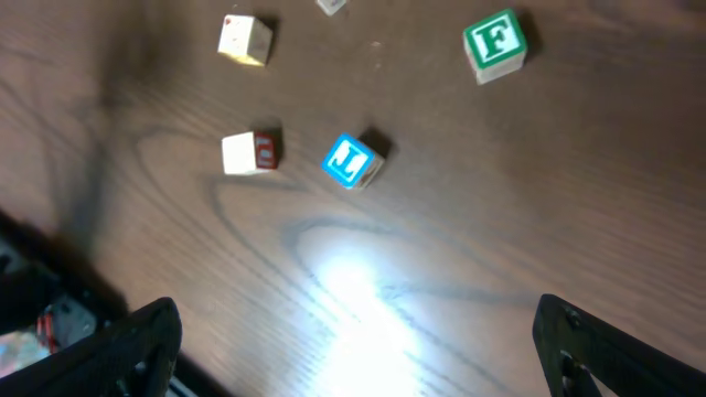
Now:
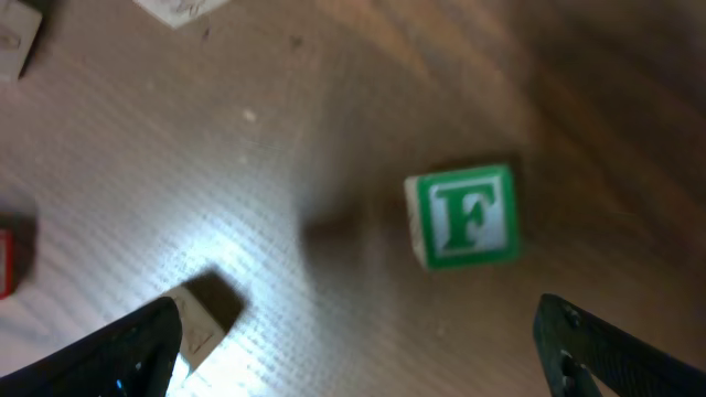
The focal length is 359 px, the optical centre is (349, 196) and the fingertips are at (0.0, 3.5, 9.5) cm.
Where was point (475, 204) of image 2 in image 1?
[497, 31]
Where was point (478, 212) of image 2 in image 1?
[499, 34]
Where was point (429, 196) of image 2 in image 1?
[472, 35]
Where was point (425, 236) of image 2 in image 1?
[474, 54]
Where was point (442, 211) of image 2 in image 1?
[481, 40]
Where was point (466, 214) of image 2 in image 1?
[493, 37]
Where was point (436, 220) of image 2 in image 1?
[478, 45]
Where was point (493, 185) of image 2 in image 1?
[505, 19]
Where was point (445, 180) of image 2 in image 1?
[479, 26]
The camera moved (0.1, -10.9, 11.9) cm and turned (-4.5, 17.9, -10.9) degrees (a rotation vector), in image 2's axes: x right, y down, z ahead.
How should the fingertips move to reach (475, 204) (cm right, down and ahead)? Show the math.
In image 1: (497, 31)
Lens distortion: small
With the camera's turn undone = (497, 31) rotated by (4.5, -17.9, 10.9) degrees = (410, 31)
Parallax in y = 31 − 204 = -173 px
Pixels from centre = 31 − 196 = -165 px
Depth = (focal length × move down − pixels from centre × move ahead) / parallax = (359 × (-10.9) − (-165) × 11.9) / (-173) = (-3913.1 − (-1963.5)) / (-173) = -1949.6 / (-173) = 11.3 cm
Right of the camera = (x − centre x) × depth / focal length = (475 − 349) × 11.3 / 359 = 4.0 cm
Down from the camera = (y − centre y) × depth / focal length = (204 − 196) × 11.3 / 359 = 0.3 cm
From the fingertips = (right, down, depth) − fingertips = (4.0, 0.3, 11.3) − (0.0, 3.5, 9.5) = (4.0, -3.2, 1.8) cm
Between the fingers? no
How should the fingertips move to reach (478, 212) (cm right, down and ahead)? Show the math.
In image 1: (499, 34)
Lens distortion: small
With the camera's turn undone = (499, 34) rotated by (4.5, -17.9, 10.9) degrees = (411, 35)
Parallax in y = 35 − 212 = -177 px
Pixels from centre = 35 − 196 = -161 px
Depth = (focal length × move down − pixels from centre × move ahead) / parallax = (359 × (-10.9) − (-161) × 11.9) / (-177) = (-3913.1 − (-1915.9)) / (-177) = -1997.2 / (-177) = 11.3 cm
Right of the camera = (x − centre x) × depth / focal length = (478 − 349) × 11.3 / 359 = 4.1 cm
Down from the camera = (y − centre y) × depth / focal length = (212 − 196) × 11.3 / 359 = 0.5 cm
From the fingertips = (right, down, depth) − fingertips = (4.1, 0.5, 11.3) − (0.0, 3.5, 9.5) = (4.1, -3.0, 1.8) cm
Between the fingers? no
